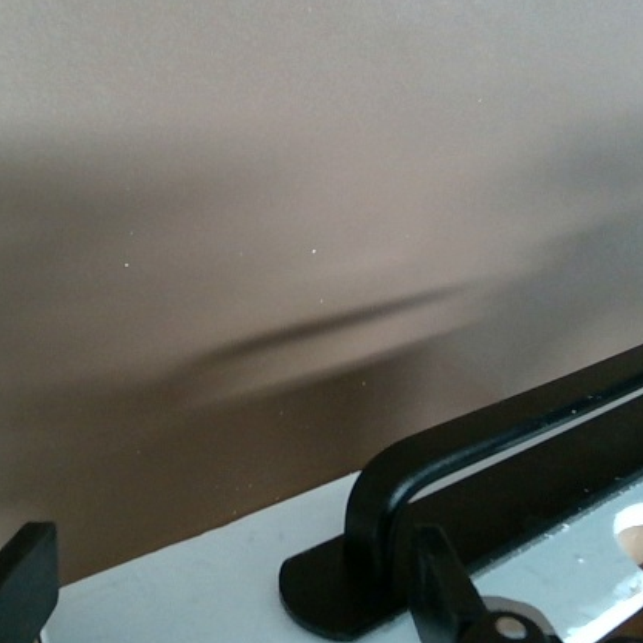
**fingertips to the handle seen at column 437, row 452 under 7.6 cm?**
yes

